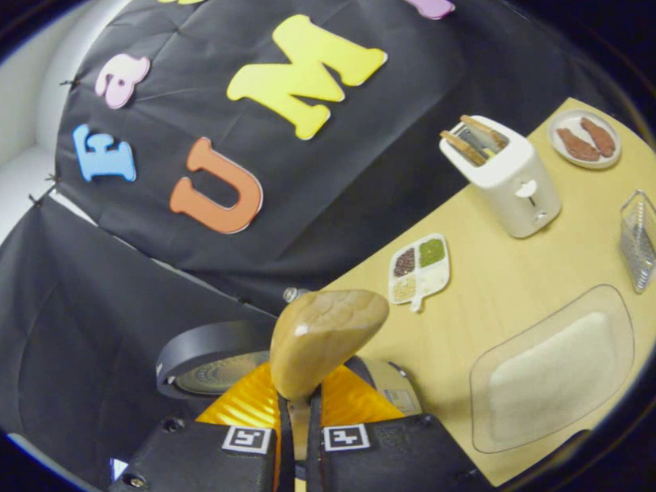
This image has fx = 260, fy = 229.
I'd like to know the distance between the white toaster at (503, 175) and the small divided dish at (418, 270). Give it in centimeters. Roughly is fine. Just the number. 32
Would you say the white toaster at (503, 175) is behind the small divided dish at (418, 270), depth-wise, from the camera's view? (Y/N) N
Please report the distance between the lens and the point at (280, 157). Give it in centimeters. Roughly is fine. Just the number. 65
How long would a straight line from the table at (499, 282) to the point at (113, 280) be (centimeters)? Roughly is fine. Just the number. 119
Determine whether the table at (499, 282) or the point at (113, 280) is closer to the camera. table at (499, 282)
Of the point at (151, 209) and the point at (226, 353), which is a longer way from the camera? point at (151, 209)
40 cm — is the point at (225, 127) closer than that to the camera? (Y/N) N
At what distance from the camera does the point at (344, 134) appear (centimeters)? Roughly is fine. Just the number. 60
